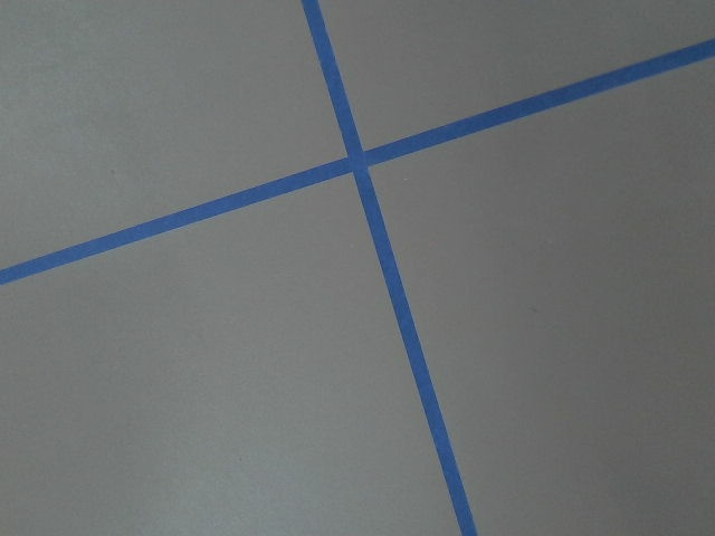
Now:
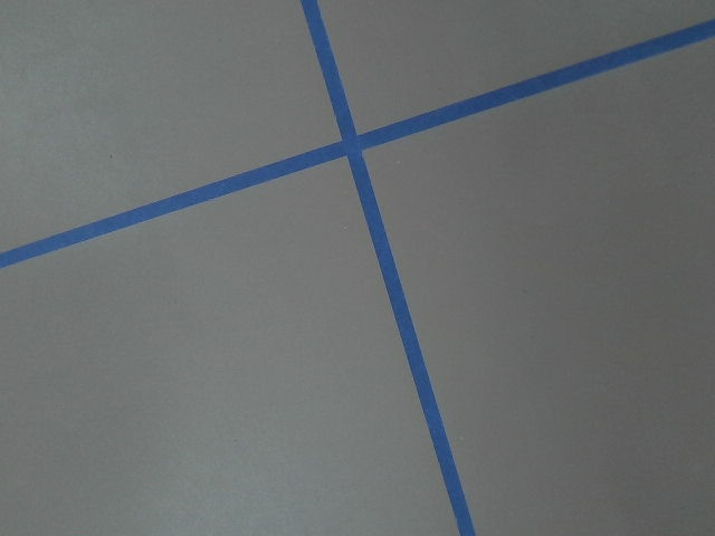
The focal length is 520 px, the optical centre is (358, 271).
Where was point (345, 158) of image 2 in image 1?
[351, 174]
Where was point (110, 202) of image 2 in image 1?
[112, 219]
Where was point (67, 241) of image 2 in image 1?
[69, 258]
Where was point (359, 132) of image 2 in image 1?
[365, 148]
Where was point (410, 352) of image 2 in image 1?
[417, 371]
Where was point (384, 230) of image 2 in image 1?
[391, 248]
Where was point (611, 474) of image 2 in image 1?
[620, 494]
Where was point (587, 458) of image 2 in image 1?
[596, 479]
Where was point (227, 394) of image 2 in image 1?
[231, 413]
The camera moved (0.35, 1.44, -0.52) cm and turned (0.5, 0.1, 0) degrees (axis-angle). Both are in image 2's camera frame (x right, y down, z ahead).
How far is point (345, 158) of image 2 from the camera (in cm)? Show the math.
In image 1: (351, 174)
Lens distortion: small
Without the rotation = (351, 174) rotated by (-0.5, -0.1, 0) degrees = (350, 179)
Parallax in y = 179 - 158 = 21 px
Pixels from centre = 179 - 271 = -92 px
Depth = (focal length × move down - pixels from centre × move ahead) / parallax = (520 × 1.44 - (-92) × (-0.52)) / 21 = (748.8 - 47.84) / 21 = 700.96 / 21 = 33.4 cm
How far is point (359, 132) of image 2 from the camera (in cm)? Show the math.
In image 1: (365, 148)
Lens distortion: small
Without the rotation = (365, 148) rotated by (-0.5, -0.1, 0) degrees = (364, 153)
Parallax in y = 153 - 132 = 21 px
Pixels from centre = 153 - 271 = -118 px
Depth = (focal length × move down - pixels from centre × move ahead) / parallax = (520 × 1.44 - (-118) × (-0.52)) / 21 = (748.8 - 61.36) / 21 = 687.44 / 21 = 32.7 cm
